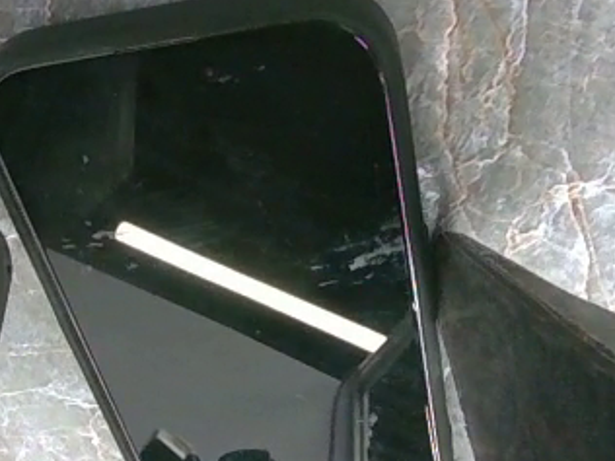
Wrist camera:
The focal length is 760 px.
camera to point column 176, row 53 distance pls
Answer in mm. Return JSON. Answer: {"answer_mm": 118}
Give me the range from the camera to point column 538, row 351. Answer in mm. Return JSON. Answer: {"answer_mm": 105}
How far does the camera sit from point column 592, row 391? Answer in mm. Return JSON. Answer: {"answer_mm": 91}
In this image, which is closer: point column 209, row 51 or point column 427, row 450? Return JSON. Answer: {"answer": "point column 209, row 51"}
